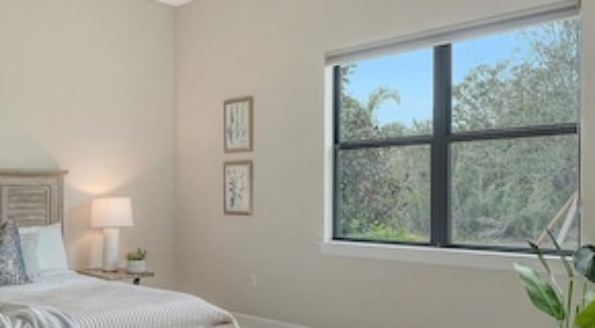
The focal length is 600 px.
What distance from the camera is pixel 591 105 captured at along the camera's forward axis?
3677 mm

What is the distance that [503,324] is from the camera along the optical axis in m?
3.89

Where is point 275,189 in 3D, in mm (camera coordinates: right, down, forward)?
(-207, 226, 5119)

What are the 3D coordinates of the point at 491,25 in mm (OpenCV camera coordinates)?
(1196, -865, 4027)

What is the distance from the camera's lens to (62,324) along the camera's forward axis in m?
2.73

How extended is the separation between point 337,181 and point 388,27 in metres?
1.24

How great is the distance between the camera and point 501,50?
4120 mm

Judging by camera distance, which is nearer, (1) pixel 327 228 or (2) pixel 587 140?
(2) pixel 587 140

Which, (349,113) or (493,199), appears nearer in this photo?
(493,199)

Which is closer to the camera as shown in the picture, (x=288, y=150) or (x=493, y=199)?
(x=493, y=199)

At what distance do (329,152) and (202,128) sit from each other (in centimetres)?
147

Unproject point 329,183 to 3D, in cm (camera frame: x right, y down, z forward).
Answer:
(23, 16, 486)

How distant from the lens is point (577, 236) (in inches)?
146

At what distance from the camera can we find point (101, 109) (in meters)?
5.30

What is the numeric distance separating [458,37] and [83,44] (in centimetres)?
312

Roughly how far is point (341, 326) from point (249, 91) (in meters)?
2.18

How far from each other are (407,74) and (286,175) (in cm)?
126

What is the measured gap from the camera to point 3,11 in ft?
15.1

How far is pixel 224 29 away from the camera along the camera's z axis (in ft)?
18.2

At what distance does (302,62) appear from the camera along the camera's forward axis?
500cm

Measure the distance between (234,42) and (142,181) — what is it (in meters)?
1.57
